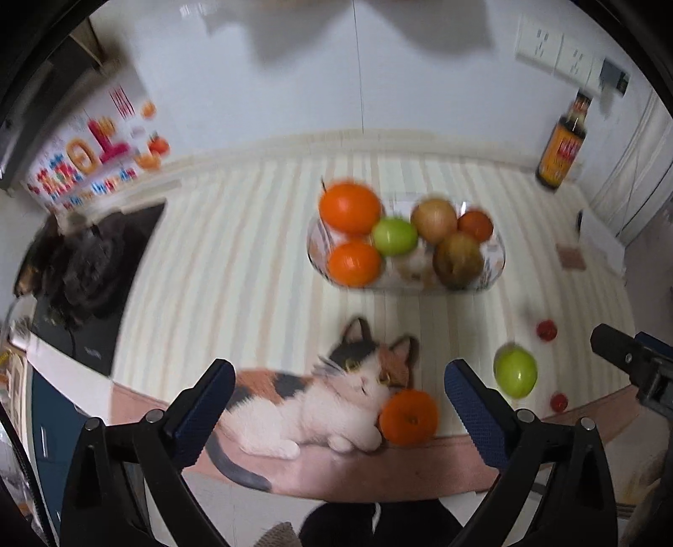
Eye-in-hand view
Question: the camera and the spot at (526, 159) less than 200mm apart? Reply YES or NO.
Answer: NO

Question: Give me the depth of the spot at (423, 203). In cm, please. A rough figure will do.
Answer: 32cm

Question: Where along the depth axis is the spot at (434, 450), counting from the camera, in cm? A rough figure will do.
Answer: 24cm

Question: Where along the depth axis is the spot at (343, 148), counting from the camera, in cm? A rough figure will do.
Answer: 45cm

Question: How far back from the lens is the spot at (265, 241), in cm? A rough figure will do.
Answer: 39cm

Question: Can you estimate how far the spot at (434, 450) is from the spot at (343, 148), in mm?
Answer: 514mm

